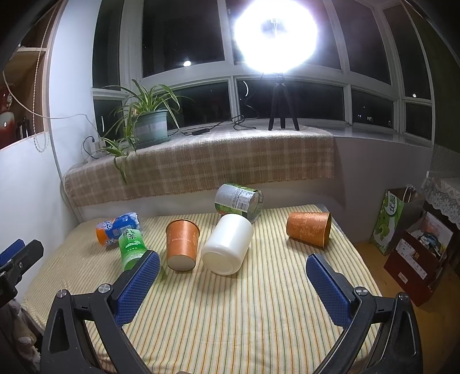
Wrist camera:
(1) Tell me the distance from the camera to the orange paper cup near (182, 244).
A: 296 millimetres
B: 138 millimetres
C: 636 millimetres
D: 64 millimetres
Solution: A
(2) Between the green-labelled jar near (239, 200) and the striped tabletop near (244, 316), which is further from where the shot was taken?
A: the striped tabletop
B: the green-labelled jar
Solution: B
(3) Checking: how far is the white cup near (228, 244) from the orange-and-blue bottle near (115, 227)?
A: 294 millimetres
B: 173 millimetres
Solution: A
